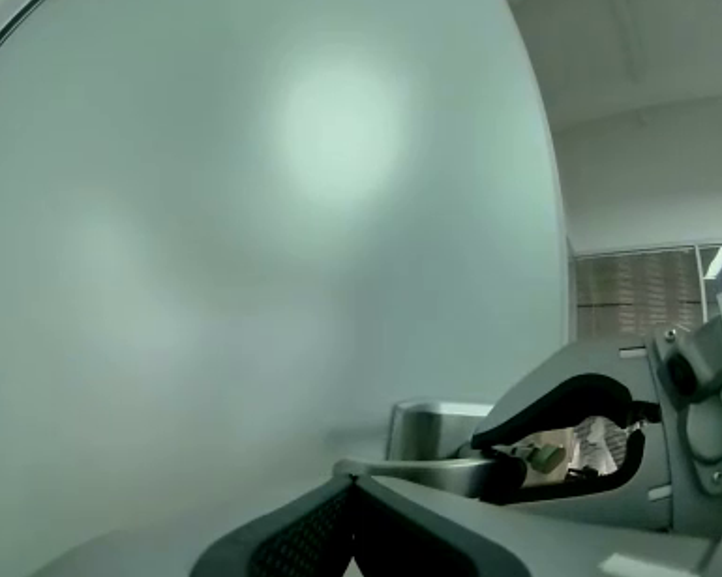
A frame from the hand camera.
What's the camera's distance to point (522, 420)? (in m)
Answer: Around 0.139 m.
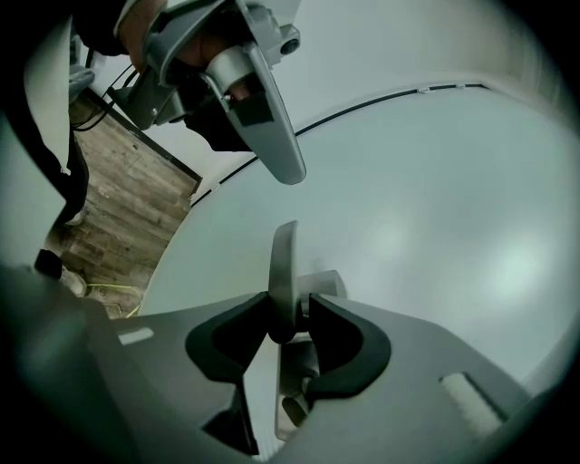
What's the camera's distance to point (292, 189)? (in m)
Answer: Around 0.445 m.
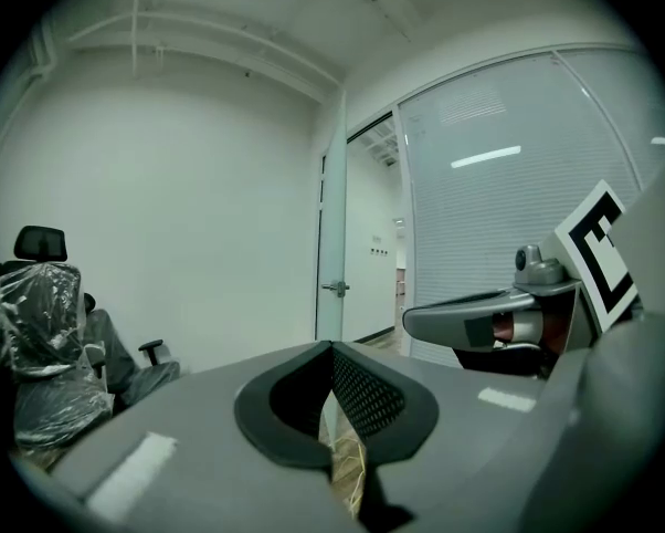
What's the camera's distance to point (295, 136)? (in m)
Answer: Around 1.493 m.
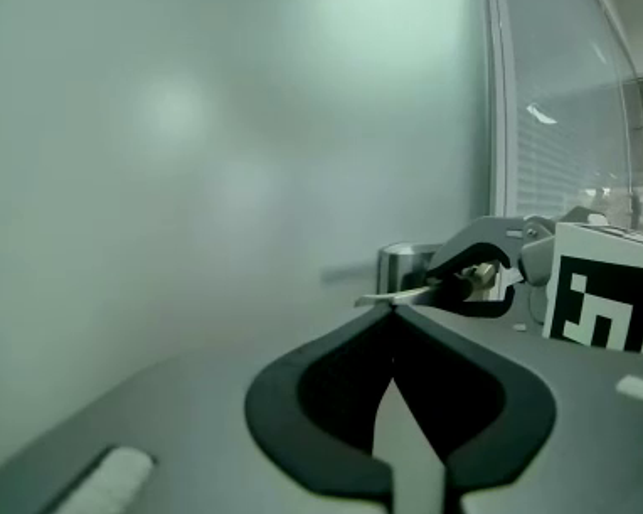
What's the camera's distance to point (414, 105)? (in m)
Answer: Around 0.239 m.
